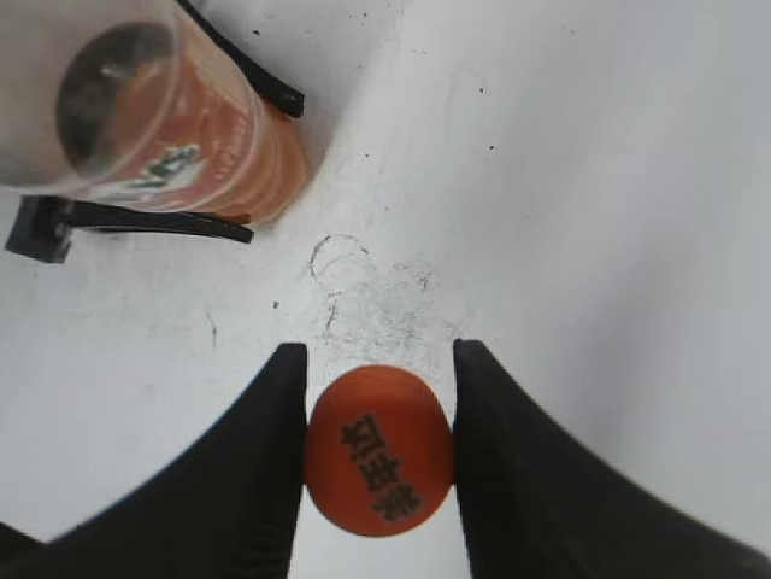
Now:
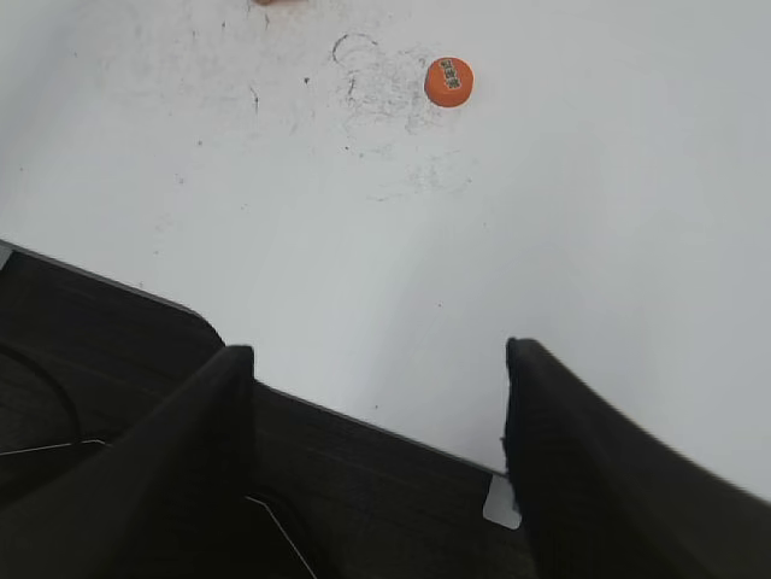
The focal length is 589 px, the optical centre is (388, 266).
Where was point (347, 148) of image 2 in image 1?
hidden
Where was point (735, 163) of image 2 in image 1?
out of view
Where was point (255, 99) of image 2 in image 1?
[213, 330]
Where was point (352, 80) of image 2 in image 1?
[332, 307]
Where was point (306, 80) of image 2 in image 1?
[275, 304]
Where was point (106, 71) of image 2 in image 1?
[36, 280]
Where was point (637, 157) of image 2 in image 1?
[680, 448]
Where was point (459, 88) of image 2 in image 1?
hidden
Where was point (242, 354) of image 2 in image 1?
on the gripper
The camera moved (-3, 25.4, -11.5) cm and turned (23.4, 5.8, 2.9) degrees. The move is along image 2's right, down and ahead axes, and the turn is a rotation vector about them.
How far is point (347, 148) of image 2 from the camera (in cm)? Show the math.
In image 1: hidden, so can't triangulate
Depth ≈ 35.4 cm
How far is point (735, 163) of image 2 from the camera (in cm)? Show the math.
In image 1: out of view, so can't triangulate
Depth ≈ 35.4 cm
